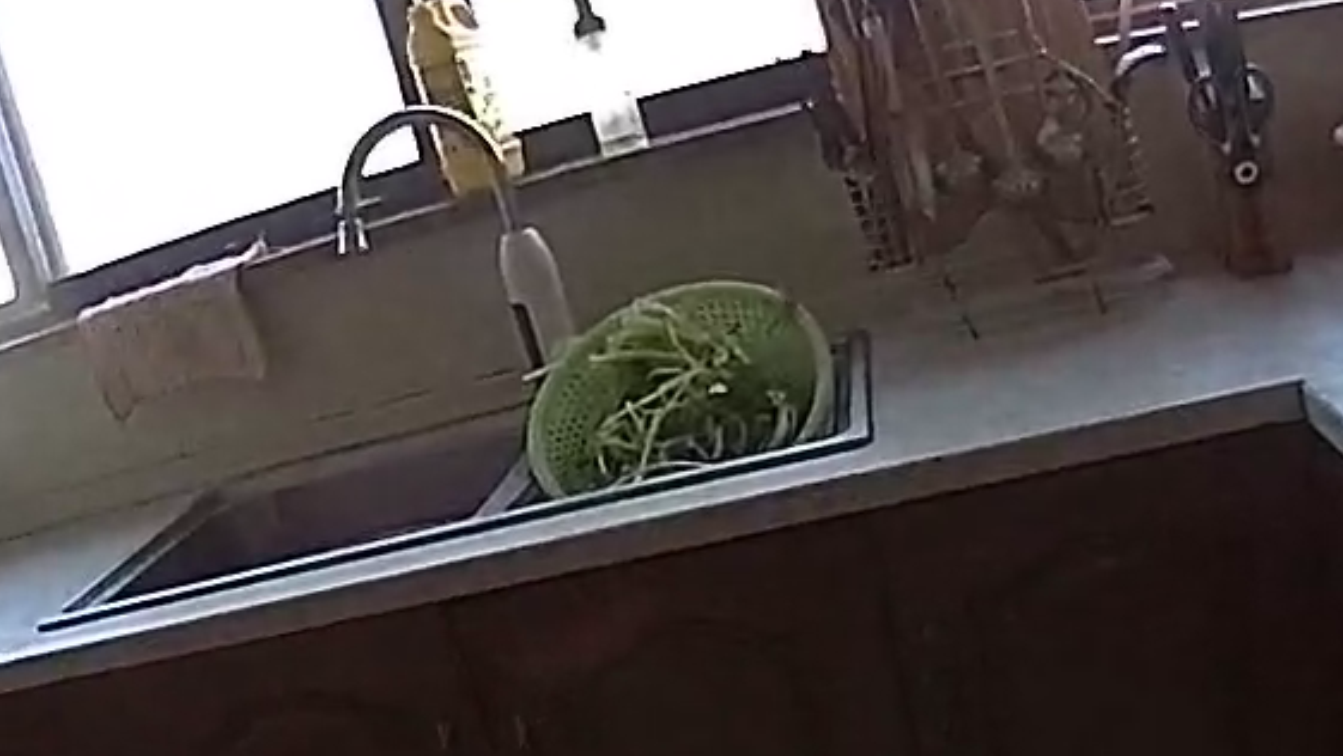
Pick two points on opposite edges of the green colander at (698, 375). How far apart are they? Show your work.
Actual size ~ 30.8 cm
Edges: (529, 415), (835, 344)
Apparent size = sqrt((835 - 529)**2 + (415 - 344)**2) = 314 px
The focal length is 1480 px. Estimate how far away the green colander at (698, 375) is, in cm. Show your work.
Depth = focal length * actual size / apparent size = 1480 * 30.8 / 314 = 145.2 cm
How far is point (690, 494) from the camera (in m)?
1.168
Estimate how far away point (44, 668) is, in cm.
131.3
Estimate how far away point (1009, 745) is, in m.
1.158
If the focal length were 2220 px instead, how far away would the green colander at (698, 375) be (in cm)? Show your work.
Depth = focal length * actual size / apparent size = 2220 * 30.8 / 314 = 217.8 cm
